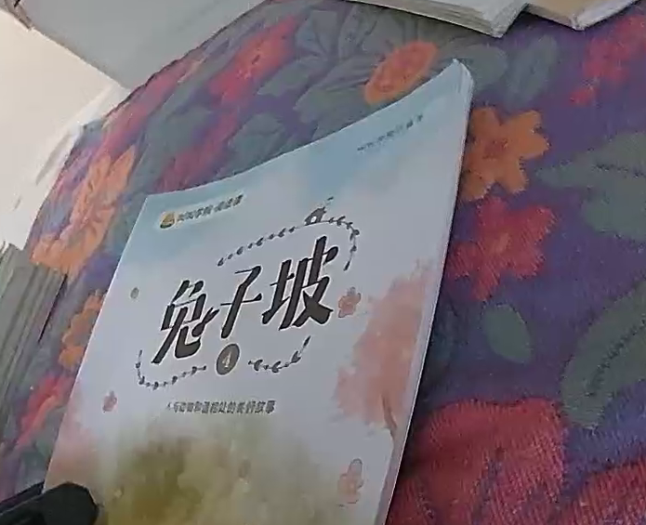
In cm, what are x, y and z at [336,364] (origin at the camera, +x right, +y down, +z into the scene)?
(0.4, 2.8, 15.4)

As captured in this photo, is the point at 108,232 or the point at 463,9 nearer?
the point at 463,9

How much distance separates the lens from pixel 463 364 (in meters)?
0.141

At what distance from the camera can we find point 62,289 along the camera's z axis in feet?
1.141

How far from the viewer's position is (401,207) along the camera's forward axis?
17.3cm

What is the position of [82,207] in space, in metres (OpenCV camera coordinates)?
(-0.191, -0.054, 0.437)

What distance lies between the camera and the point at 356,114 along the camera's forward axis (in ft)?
0.770

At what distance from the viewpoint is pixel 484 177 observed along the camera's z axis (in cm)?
17.2

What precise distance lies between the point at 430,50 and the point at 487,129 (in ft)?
0.221

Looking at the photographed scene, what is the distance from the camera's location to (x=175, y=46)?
0.610 m

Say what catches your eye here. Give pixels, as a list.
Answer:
- black Chinese title (297,287)

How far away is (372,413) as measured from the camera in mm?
136

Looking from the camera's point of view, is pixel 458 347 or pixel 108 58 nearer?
pixel 458 347

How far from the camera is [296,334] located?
6.78 inches

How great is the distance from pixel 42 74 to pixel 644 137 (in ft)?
6.358

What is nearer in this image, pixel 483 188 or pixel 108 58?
pixel 483 188

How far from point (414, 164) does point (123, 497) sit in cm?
14.8

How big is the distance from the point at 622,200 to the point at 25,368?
328mm
